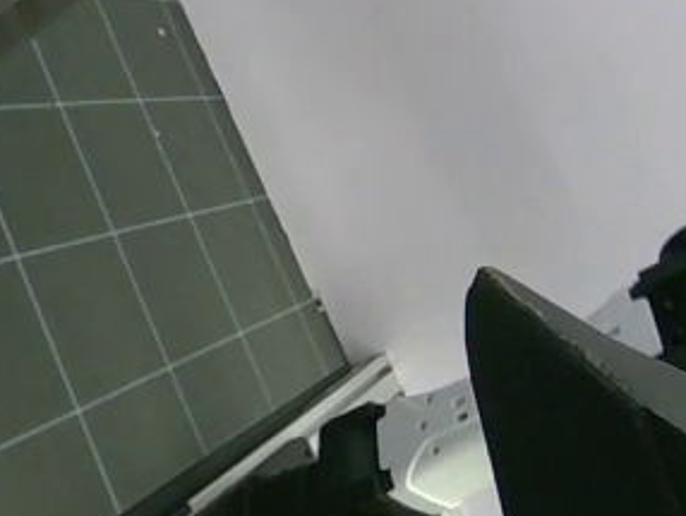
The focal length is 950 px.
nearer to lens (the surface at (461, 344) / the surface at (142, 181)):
The surface at (142, 181)
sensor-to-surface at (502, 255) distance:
90.1 cm
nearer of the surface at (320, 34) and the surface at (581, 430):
The surface at (581, 430)
